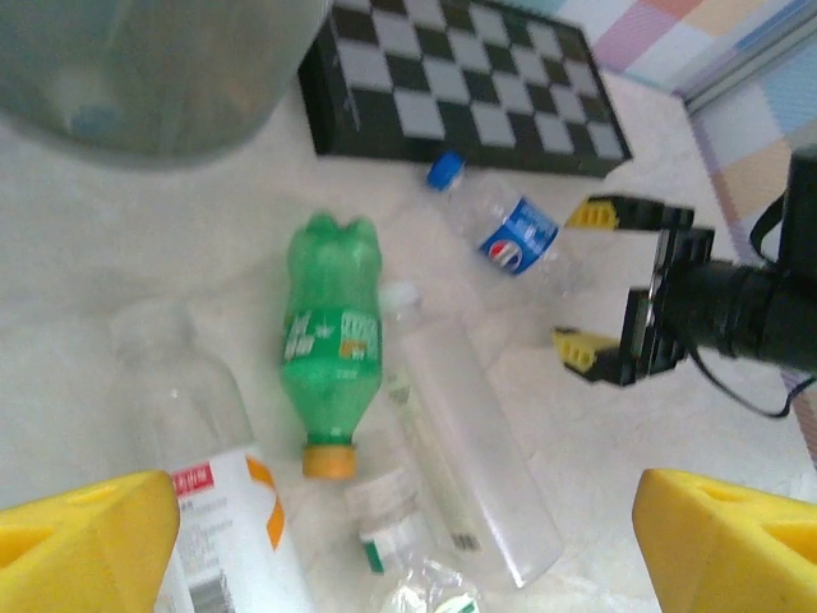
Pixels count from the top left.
Q1. State the position of the bottle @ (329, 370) relative to the fingertips of the gripper as x, y, z values in centimeters, with the camera axes being x right, y forward, z up.
A1. (-4.0, 18.7, 0.0)

Q2. How is the orange-and-white label positioned relative to the gripper's fingertips? Answer with x, y, z in centimeters, where the camera axes are x right, y forward, z up.
A2. (-7.3, 12.3, -7.5)

